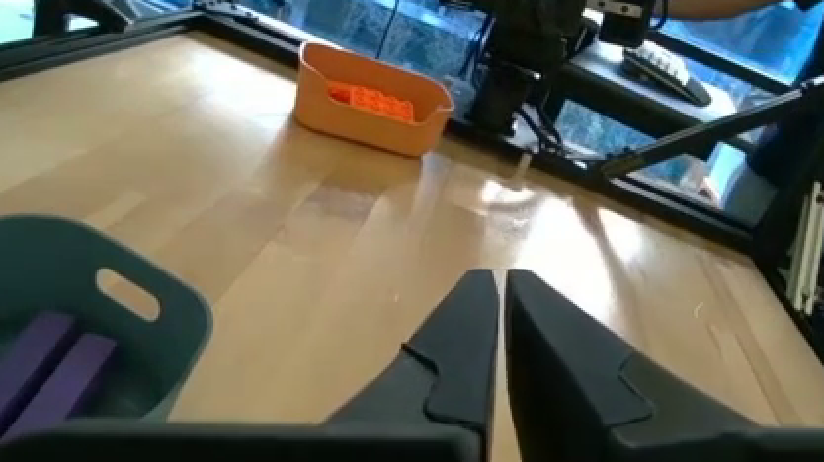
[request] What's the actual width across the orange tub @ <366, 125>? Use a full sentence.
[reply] The real width of the orange tub @ <366, 125> is roughly 5.5 inches.
